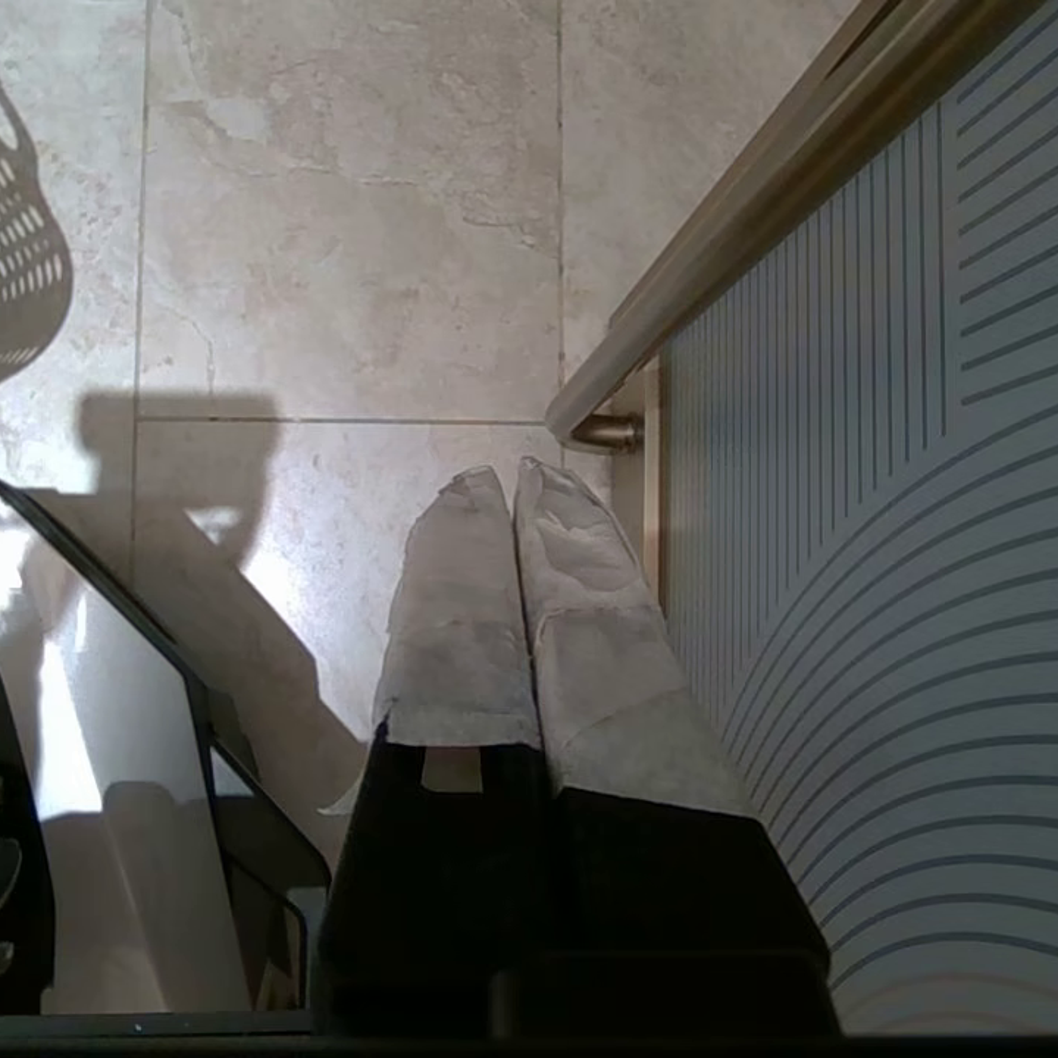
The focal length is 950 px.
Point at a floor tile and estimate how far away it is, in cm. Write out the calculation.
Location: (351, 115)
Edges: (147, 210), (557, 210)
Size in pixels = 557 - 147 = 410 px
Actual size ≈ 32.1 cm
Depth = focal length × actual size / size in pixels = 950 × 32.1 / 410 = 74.4 cm
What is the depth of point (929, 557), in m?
0.317
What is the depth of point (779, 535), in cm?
44.2
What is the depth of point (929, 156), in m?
0.318
